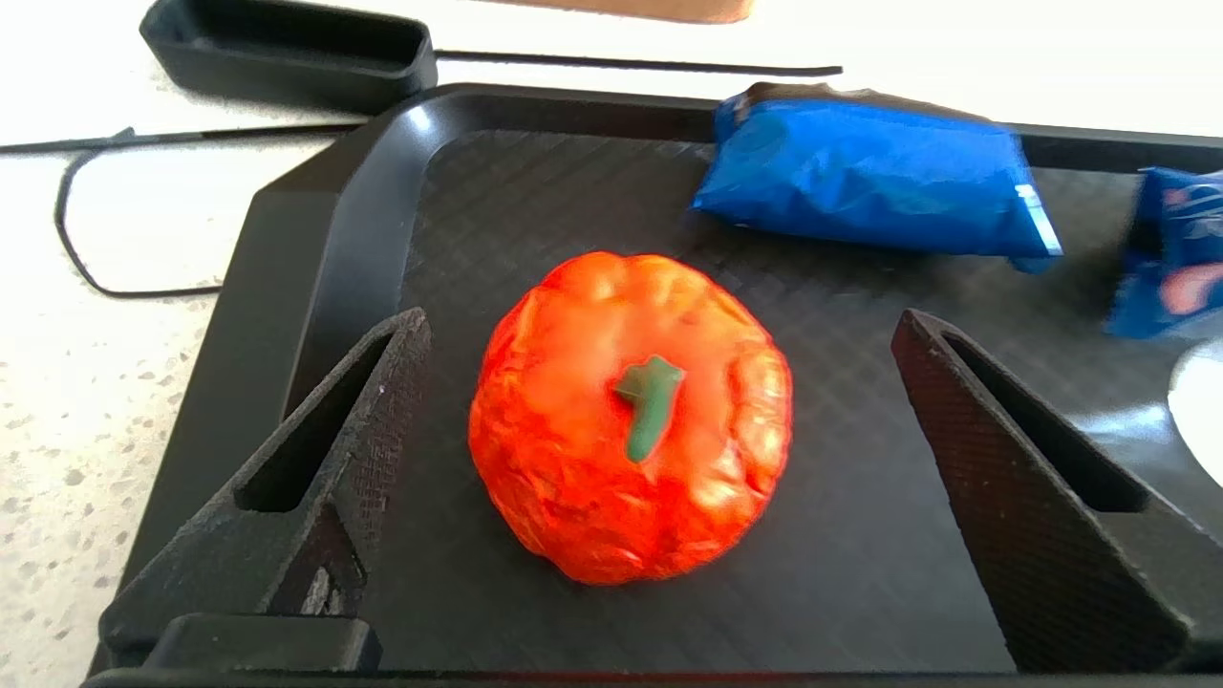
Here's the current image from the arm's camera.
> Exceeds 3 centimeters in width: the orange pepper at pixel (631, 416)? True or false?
True.
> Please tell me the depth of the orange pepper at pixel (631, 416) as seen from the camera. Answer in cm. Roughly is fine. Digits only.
13
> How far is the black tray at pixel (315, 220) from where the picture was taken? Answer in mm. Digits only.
184
